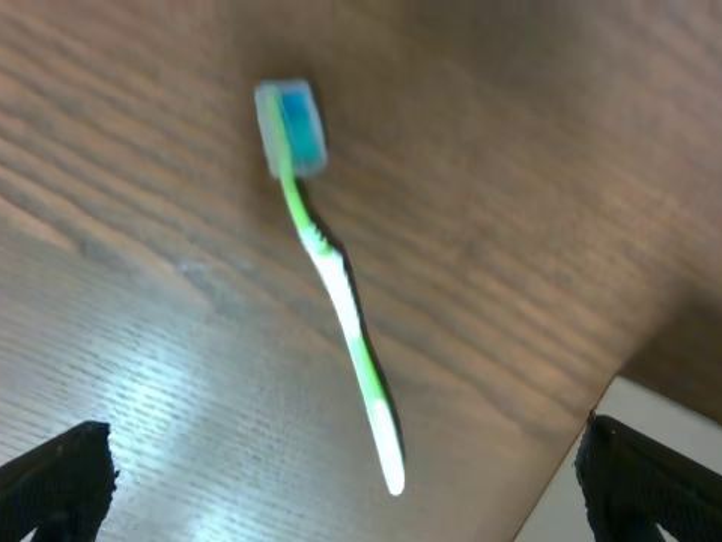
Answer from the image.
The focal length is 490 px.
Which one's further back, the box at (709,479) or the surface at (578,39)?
The surface at (578,39) is the more distant one.
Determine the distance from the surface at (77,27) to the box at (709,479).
That's roughly 23.7 cm.
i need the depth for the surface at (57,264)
Looks like 19.8 cm.
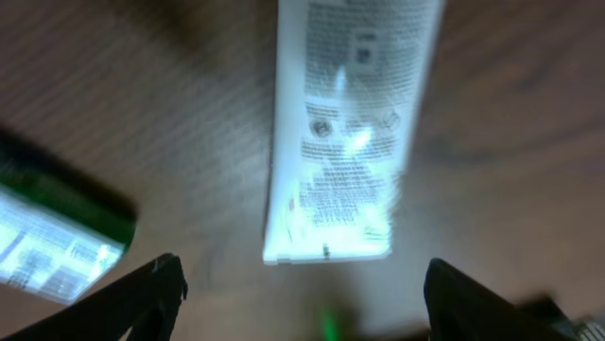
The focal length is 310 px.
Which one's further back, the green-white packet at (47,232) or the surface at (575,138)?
The surface at (575,138) is the more distant one.
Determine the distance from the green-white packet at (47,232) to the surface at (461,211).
That's roughly 22.0 cm.
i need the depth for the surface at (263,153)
Looks like 15.5 cm.
